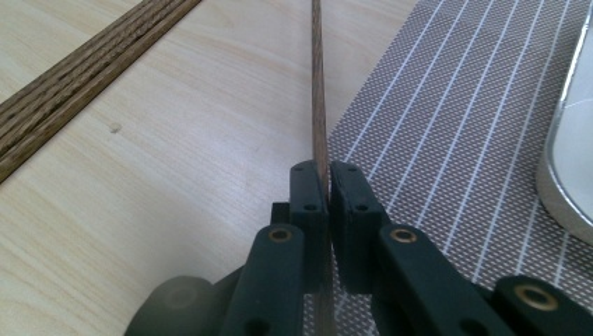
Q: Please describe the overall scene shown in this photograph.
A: A dark gripper holds a thin brown stick above a light wood-grain surface. Several similar sticks lie together at the upper left, while a grey woven mat with pale stripes covers the right side. Part of a pale object with a silver rim is visible at the right edge.
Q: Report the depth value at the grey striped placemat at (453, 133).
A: 14.0 cm
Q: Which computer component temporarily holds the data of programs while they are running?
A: Random-access memory (RAM)
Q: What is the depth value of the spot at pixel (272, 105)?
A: 15.1 cm
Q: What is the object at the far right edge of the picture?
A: It is a pale, smooth object with a rounded corner and a shiny silver rim, only partly in view.
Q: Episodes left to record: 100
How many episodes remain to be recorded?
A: 100 episodes
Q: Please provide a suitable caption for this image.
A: A robotic gripper grasps a slender brown stick over a tabletop.
